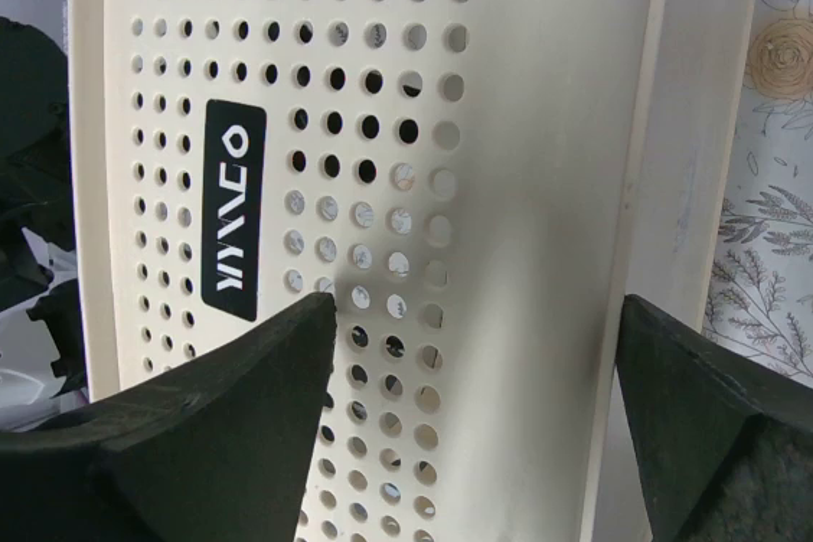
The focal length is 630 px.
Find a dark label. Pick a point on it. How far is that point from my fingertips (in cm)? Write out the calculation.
Where the fingertips would meet: at (472, 303), depth ≈ 14.9 cm
Dark label: at (234, 136), depth ≈ 16.4 cm
Forward = object depth − fingertip depth = 16.4 − 14.9 = 1.5 cm
Right of the fingertips ≈ -6.3 cm
Down from the fingertips ≈ -4.2 cm
Straight-line distance = √(forward² + right² + down²) = √(1.5² + (-6.3)² + (-4.2)²) = 7.7 cm
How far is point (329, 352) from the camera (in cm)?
14.2
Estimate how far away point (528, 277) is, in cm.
13.3
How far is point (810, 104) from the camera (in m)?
0.318
